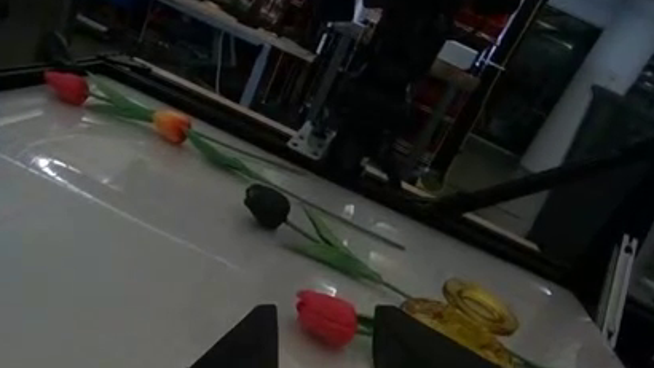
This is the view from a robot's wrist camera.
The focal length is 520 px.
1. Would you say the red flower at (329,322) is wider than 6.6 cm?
no
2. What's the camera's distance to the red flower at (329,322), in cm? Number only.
36.8
